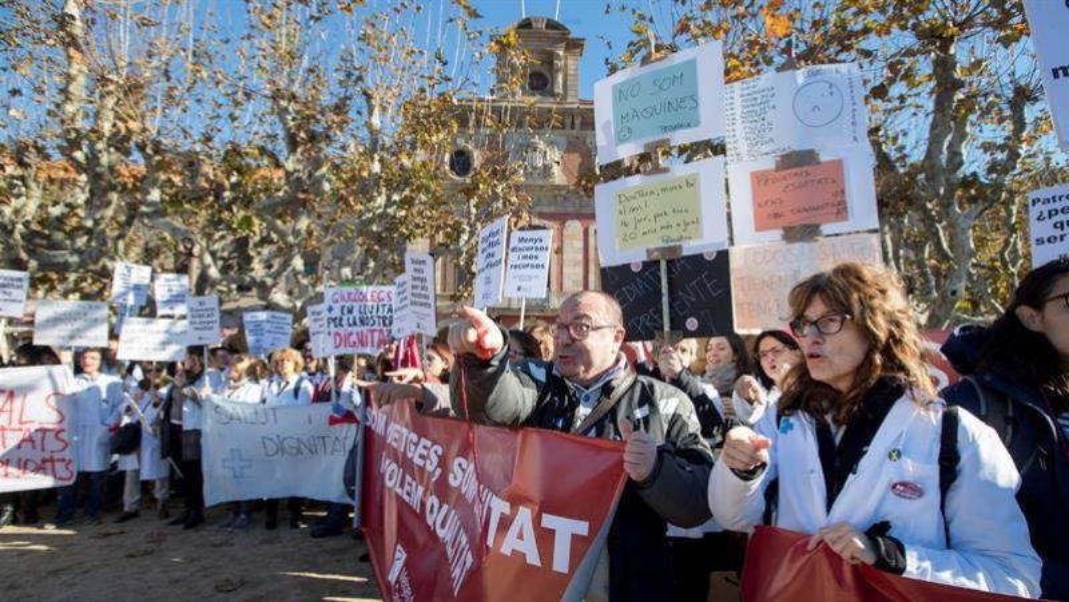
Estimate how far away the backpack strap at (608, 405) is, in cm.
261.7
